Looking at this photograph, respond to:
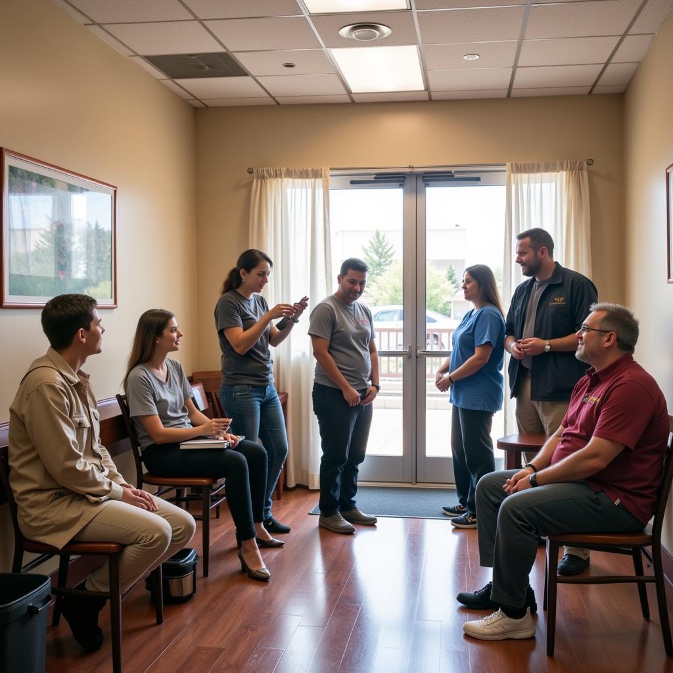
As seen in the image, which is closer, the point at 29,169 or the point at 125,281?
the point at 29,169

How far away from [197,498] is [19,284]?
1345 millimetres

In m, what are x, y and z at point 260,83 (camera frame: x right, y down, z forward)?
(-0.51, -1.71, 4.61)

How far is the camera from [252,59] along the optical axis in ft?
13.6

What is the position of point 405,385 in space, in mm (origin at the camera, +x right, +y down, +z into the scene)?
(526, 371, 5188)

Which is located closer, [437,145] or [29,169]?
[29,169]

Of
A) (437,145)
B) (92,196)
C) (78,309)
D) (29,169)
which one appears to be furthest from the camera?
(437,145)

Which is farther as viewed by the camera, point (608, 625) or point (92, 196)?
point (92, 196)

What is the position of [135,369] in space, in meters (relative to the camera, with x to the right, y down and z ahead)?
(-0.95, 0.16, 3.22)

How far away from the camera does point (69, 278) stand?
3469mm

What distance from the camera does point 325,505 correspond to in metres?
4.11

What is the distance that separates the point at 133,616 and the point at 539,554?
6.93 feet

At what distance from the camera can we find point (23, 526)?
2467mm

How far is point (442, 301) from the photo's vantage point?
16.9 feet

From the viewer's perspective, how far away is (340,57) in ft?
13.5

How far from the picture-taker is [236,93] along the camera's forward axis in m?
4.84

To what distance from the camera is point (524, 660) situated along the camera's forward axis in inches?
99.2

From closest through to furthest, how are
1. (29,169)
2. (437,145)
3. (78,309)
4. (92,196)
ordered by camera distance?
(78,309) → (29,169) → (92,196) → (437,145)

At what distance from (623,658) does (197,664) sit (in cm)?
157

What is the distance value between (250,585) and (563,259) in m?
3.03

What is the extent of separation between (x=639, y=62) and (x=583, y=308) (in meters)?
1.74

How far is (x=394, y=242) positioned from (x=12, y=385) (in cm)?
303

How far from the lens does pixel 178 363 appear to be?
353cm
